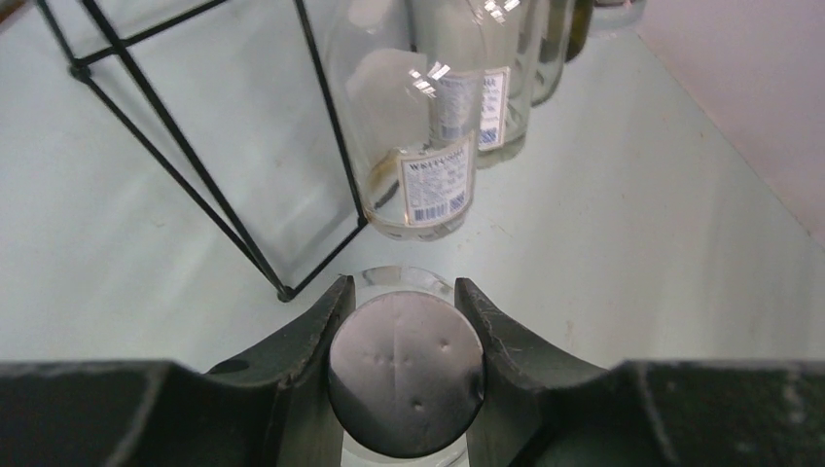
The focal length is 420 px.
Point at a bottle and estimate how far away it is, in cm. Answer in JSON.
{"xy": [405, 57], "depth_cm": 21.2}
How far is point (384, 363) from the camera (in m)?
0.087
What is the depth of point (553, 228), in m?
0.447
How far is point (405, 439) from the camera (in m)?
0.083
